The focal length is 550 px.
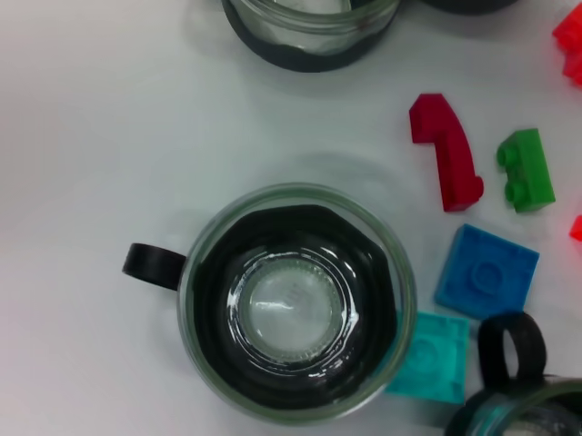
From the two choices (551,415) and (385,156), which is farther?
(385,156)

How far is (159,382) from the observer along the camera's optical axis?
0.709 feet

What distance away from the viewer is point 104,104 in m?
0.239

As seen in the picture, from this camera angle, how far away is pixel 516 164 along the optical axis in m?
0.239

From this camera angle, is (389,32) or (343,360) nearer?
(343,360)

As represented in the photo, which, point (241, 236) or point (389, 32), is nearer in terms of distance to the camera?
point (241, 236)

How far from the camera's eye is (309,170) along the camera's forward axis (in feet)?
0.784

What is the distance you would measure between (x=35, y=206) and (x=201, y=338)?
0.307 ft

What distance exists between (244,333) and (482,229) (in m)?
0.111

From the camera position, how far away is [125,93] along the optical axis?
0.240 meters

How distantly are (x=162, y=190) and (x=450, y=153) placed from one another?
0.123 metres

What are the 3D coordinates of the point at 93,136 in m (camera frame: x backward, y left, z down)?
(-0.235, 0.086, -0.036)

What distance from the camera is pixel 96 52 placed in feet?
0.799

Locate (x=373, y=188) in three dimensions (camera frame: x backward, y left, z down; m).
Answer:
(-0.239, -0.033, -0.014)

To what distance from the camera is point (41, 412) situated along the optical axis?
0.692 feet

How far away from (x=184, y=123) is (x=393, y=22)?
4.25 inches

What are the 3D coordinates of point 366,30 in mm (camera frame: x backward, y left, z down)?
(-226, -28, -78)

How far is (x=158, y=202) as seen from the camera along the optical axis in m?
0.231

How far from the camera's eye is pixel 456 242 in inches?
9.08

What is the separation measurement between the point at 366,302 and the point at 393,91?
3.88 inches

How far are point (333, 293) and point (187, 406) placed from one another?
0.072 metres
